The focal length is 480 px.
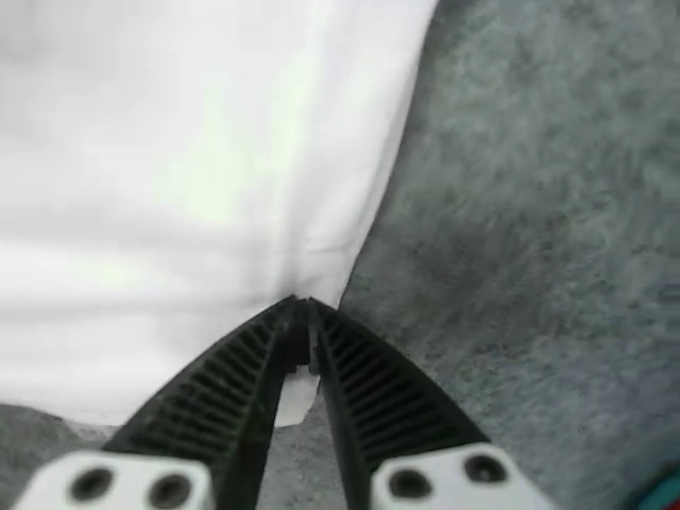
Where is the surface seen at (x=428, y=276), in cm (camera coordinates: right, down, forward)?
(2.3, 0.7, 11.7)

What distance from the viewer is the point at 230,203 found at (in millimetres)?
107

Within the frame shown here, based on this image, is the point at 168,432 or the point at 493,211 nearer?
the point at 168,432

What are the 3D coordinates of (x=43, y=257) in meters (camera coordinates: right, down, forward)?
(-0.071, 0.002, 0.118)

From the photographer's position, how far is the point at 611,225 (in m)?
0.108

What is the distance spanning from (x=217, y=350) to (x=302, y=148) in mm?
47

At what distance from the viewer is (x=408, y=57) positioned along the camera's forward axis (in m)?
0.092

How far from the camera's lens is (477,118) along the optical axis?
0.098 m

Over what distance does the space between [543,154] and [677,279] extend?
4.8 cm

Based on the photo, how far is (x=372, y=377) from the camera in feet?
0.331

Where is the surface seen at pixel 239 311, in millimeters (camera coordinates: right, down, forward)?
(-24, 16, 123)

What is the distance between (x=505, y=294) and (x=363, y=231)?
3.9 centimetres

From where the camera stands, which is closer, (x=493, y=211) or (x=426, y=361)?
(x=493, y=211)

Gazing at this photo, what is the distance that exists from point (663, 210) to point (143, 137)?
11.4 centimetres

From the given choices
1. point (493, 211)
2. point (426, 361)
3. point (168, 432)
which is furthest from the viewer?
point (426, 361)

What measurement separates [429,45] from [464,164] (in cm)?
2.5

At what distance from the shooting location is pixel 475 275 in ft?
0.382

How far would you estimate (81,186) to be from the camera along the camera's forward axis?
4.28 inches

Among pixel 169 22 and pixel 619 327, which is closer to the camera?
pixel 169 22

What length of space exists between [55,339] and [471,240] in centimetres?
11.2

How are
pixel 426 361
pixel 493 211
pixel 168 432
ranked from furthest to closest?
1. pixel 426 361
2. pixel 493 211
3. pixel 168 432

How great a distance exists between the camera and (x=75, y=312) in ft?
0.410

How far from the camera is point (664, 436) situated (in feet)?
0.458
